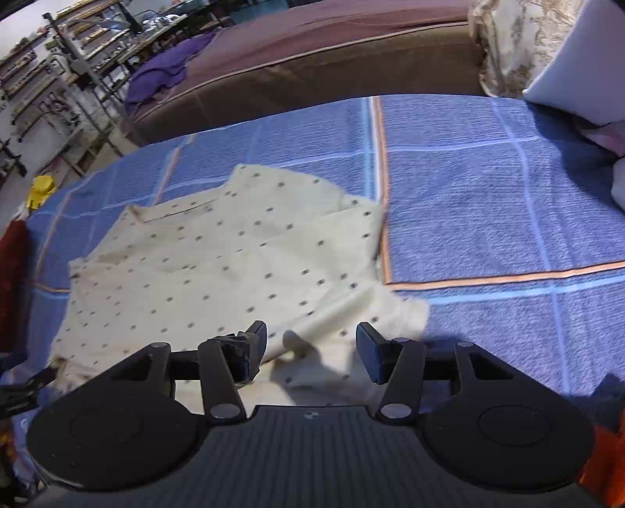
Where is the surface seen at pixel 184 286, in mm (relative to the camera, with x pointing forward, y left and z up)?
(278, 132, -31)

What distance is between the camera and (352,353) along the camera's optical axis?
0.21 meters

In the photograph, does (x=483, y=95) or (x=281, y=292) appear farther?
(x=483, y=95)

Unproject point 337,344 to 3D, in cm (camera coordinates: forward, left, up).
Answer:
(21.3, -1.8, -6.6)

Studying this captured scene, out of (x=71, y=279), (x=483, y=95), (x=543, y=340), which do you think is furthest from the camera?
(x=483, y=95)

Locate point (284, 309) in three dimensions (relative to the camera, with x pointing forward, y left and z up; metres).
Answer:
(0.237, 0.023, -0.044)

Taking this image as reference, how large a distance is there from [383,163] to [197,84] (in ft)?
2.19

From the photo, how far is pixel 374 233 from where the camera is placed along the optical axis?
0.23 metres

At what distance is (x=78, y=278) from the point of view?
328 mm

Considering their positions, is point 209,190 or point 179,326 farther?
point 209,190

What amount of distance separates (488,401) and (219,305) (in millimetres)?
242

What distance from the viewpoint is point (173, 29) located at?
2.24 m

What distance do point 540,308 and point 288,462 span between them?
0.23 metres

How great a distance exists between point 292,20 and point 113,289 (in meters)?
0.92

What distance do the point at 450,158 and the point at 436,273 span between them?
0.12 metres

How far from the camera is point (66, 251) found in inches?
15.64

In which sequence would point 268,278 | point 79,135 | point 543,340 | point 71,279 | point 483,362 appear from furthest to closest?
point 79,135 → point 71,279 → point 268,278 → point 543,340 → point 483,362

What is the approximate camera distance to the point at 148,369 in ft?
0.24

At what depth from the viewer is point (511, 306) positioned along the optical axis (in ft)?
0.62

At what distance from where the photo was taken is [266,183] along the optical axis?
0.966ft

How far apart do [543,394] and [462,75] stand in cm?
88.6

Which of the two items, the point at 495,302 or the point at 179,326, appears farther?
the point at 179,326

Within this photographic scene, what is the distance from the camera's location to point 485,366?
0.07m
